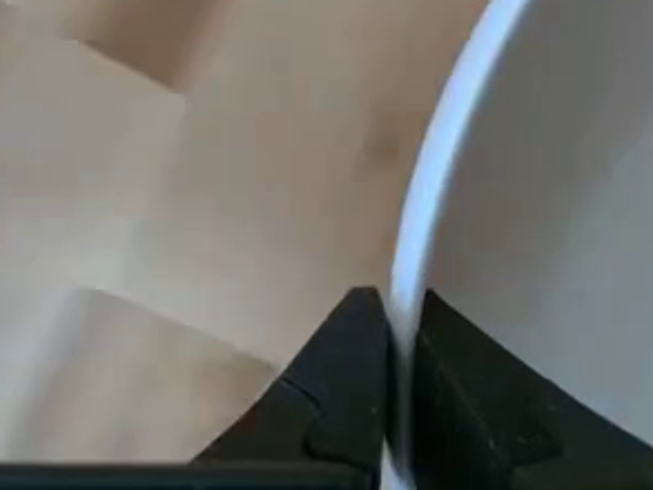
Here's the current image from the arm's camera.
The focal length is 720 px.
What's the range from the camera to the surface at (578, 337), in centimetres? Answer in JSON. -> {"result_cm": 12.9}
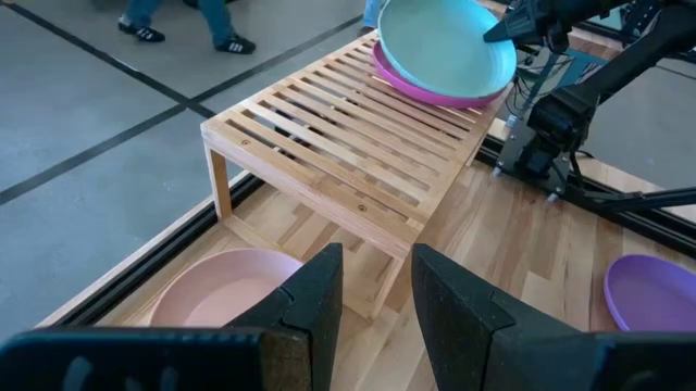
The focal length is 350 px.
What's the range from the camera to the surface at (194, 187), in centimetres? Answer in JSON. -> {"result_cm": 165.9}
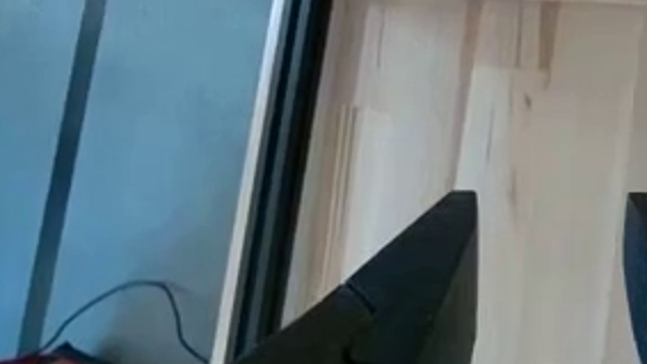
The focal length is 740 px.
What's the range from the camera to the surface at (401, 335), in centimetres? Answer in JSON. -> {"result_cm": 6.5}
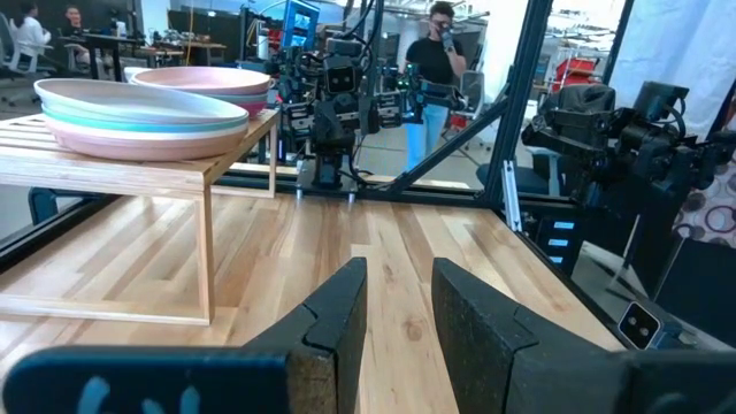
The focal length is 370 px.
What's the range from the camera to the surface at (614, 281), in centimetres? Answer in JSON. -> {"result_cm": 237.7}
